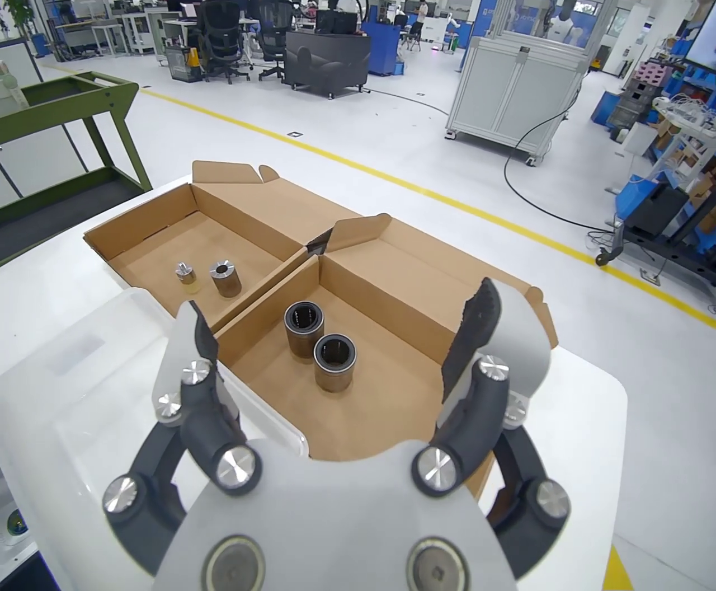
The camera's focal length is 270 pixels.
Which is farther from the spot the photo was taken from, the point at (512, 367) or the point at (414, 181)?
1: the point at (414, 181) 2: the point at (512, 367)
1

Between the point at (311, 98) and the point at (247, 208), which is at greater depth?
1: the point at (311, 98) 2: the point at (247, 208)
1

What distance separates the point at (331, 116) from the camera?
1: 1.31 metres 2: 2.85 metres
2

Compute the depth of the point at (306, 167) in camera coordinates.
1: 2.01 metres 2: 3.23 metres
1

